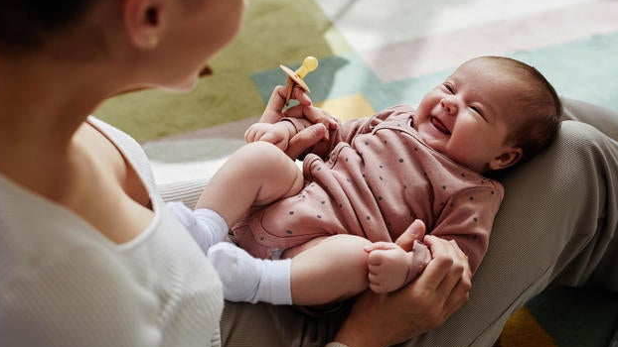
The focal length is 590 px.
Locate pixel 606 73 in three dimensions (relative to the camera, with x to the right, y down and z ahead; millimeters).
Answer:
(875, -294, 1726)

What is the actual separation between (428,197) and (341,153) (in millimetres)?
168

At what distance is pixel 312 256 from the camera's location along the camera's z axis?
834 mm

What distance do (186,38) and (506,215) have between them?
2.00ft

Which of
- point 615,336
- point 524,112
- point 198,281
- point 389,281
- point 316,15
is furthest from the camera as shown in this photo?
point 316,15

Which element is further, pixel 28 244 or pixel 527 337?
pixel 527 337

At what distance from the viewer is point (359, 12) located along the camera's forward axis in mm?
2023

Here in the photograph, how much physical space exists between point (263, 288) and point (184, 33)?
43cm

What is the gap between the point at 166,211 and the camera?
2.05 feet

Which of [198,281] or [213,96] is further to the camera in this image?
[213,96]

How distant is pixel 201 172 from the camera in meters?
1.56

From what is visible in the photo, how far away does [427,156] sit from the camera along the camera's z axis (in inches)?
38.4

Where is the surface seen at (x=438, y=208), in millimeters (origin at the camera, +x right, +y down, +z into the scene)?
(209, 57, 943)

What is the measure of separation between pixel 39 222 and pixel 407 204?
617 mm

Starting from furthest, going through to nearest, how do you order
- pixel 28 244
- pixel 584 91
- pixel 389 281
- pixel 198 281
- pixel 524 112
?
1. pixel 584 91
2. pixel 524 112
3. pixel 389 281
4. pixel 198 281
5. pixel 28 244

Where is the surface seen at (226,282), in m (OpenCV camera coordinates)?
(-0.11, 0.14, 0.77)

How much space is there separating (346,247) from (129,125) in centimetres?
106

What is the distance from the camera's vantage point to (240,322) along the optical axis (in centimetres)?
80

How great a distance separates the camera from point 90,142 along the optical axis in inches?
24.0

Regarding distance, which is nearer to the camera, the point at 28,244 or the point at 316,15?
the point at 28,244

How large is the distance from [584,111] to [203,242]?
76 cm

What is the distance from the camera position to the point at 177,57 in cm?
47

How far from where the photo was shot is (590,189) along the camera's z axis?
2.98 feet
